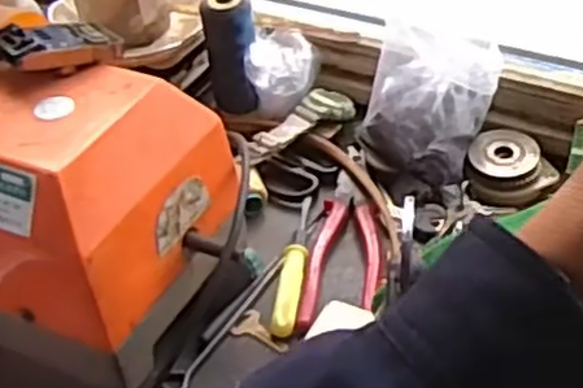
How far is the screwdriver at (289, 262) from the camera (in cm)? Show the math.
Opposite edges: (309, 198), (278, 341)
Actual size across the line of sight ≈ 10.9 cm
Size in the image = √((309 − 278)² + (341 − 198)²) = 146 px
Focal length ≈ 840 px
Depth = focal length × actual size ÷ size in the image = 840 × 10.9 ÷ 146 = 62.7 cm
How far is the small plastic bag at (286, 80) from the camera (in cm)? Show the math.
Opposite edges: (282, 28), (282, 120)
Actual size across the line of sight ≈ 8.1 cm
Size in the image = 120 − 28 = 92 px
Depth = focal length × actual size ÷ size in the image = 840 × 8.1 ÷ 92 = 74.0 cm
